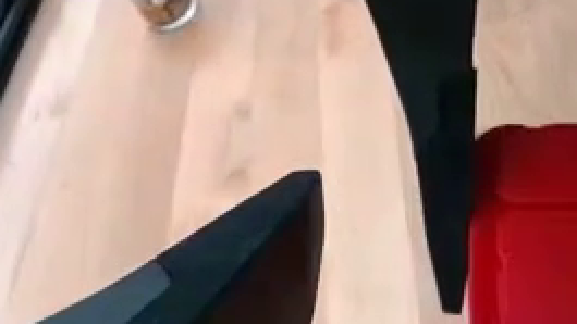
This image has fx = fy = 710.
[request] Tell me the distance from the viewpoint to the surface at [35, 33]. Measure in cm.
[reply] 61.7 centimeters
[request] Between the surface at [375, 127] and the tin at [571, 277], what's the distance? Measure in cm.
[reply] 31.0 centimeters
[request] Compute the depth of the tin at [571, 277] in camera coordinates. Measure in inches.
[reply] 4.6 inches
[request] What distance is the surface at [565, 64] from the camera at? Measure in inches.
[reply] 15.7 inches
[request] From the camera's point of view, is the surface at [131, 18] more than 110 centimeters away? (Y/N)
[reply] N
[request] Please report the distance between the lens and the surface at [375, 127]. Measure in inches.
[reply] 16.7 inches
